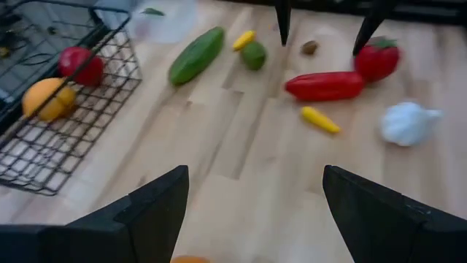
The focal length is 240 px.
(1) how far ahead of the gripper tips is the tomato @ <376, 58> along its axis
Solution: 11.0 in.
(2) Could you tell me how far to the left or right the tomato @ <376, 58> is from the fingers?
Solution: 8.1 in to the right.
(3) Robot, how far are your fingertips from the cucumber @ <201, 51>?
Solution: 14.5 in.
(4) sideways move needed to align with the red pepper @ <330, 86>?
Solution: 5.4 in to the right.
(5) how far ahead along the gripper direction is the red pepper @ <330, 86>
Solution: 10.8 in.
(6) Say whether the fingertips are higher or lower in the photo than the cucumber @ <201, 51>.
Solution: Lower.
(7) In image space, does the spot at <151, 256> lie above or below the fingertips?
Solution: Below.
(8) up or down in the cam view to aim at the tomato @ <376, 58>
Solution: Up.
